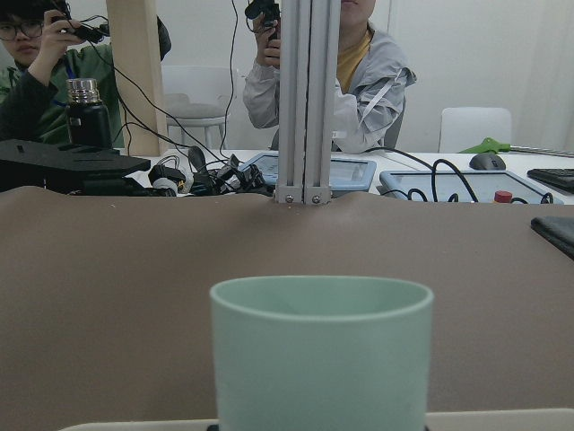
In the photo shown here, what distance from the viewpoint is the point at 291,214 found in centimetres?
49.0

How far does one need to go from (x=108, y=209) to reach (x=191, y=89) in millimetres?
1949

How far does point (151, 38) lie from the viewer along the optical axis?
106.0 cm

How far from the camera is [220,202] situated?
52.4cm

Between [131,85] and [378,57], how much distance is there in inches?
26.91

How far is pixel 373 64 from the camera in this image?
1.187m

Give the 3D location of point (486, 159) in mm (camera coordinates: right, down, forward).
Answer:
(499, -147, 1045)

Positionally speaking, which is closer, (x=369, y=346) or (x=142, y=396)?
(x=369, y=346)

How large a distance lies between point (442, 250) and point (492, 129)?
66.38 inches

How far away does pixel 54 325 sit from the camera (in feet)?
0.964

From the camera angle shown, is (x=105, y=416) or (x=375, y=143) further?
(x=375, y=143)

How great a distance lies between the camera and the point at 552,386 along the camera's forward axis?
25.1cm

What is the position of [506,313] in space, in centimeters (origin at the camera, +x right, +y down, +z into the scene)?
(16.7, 7.3, 31.8)

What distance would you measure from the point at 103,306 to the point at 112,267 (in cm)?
6.3

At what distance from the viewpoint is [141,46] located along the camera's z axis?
1.049 m

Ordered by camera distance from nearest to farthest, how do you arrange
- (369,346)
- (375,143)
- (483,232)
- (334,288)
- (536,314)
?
1. (369,346)
2. (334,288)
3. (536,314)
4. (483,232)
5. (375,143)

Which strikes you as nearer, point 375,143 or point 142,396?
point 142,396

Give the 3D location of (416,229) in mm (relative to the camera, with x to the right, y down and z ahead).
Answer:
(142, 13, 459)

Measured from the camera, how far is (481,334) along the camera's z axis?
295 millimetres

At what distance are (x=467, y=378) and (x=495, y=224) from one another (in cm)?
27.1

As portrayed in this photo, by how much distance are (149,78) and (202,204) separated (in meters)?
0.705

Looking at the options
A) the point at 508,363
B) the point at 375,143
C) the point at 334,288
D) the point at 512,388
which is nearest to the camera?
the point at 334,288

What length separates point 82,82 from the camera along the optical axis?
721 millimetres
